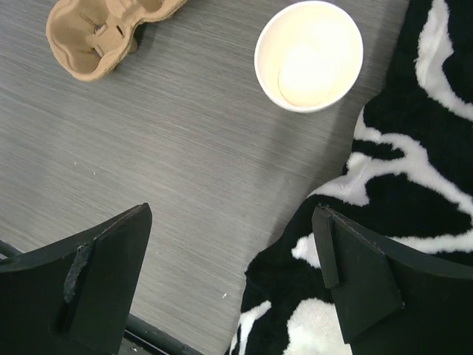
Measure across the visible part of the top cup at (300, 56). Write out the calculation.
Real size ≈ 8.7 cm
Edge pixels: (255, 56), (362, 56)
Apparent size = 362 - 255 = 107 px
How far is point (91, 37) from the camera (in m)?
0.385
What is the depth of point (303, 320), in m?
0.235
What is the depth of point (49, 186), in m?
0.433
